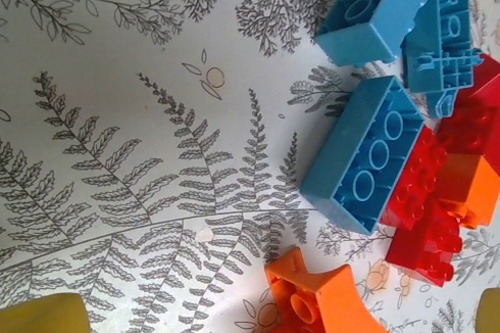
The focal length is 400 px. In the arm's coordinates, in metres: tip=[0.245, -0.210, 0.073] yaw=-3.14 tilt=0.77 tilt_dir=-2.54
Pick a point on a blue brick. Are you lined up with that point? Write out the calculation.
Blue brick: pixel (355, 172)
Where the gripper would land if lowered vertically: (175, 254)
Error right in the image ≈ 0.070 m
Error up in the image ≈ 0.027 m
Image right, in the arm's axes = (cos(yaw), sin(yaw)) = (cos(-3.14), sin(-3.14)) = (-1.000, -0.002)
Image up, in the arm's axes = (-sin(yaw), cos(yaw)) = (0.002, -1.000)
Move = error right × image right + error up × image up = 0.070 × (-1.000, -0.002) + 0.027 × (0.002, -1.000) = (-0.070, -0.027) m
New position = tip + move = (0.245, -0.210) + (-0.070, -0.027) = (0.175, -0.237) m
Distance to move = √((-0.070)² + (-0.027)²) = 0.075 m
Lined up (within 0.02 m)? 0.075 ≥ 0.02, so no
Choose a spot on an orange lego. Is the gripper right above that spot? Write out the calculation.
Orange lego: pixel (468, 187)
Where the gripper would land if lowered vertically: (175, 254)
Error right in the image ≈ 0.146 m
Error up in the image ≈ 0.016 m
Image right, in the arm's axes = (cos(yaw), sin(yaw)) = (cos(-3.14), sin(-3.14)) = (-1.000, -0.002)
Image up, in the arm's axes = (-sin(yaw), cos(yaw)) = (0.002, -1.000)
Move = error right × image right + error up × image up = 0.146 × (-1.000, -0.002) + 0.016 × (0.002, -1.000) = (-0.146, -0.016) m
New position = tip + move = (0.245, -0.210) + (-0.146, -0.016) = (0.099, -0.226) m
Distance to move = √((-0.146)² + (-0.016)²) = 0.147 m
Lined up (within 0.02 m)? 0.147 ≥ 0.02, so no
